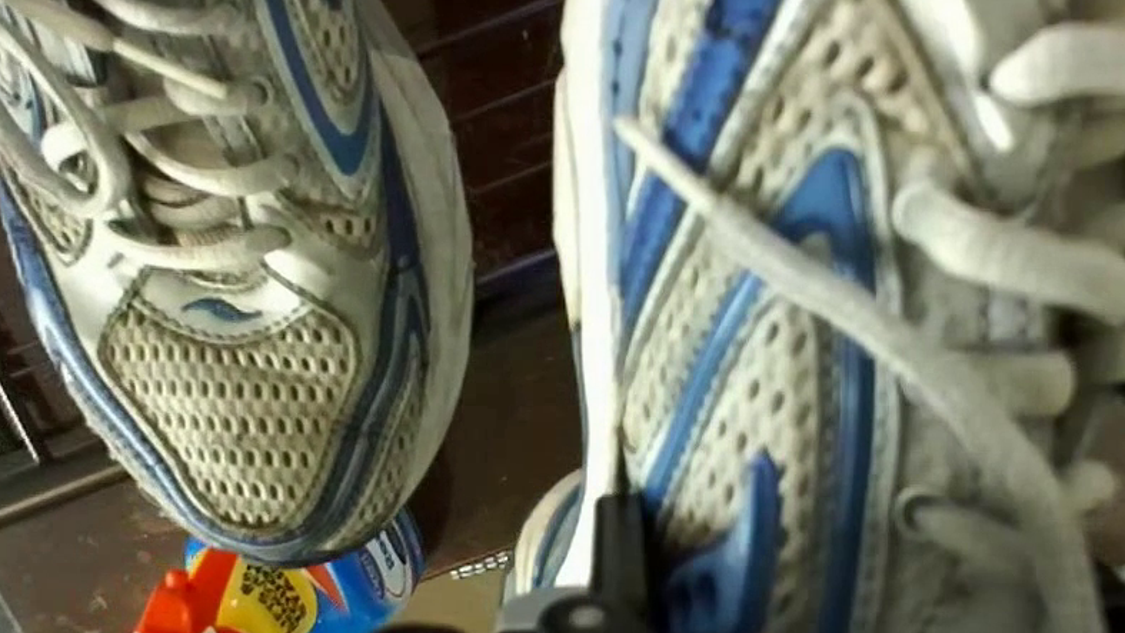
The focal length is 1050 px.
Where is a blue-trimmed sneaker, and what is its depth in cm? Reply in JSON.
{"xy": [163, 40], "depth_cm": 19.8}
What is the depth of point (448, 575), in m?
0.635
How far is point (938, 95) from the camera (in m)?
0.119
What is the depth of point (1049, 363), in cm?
12.5
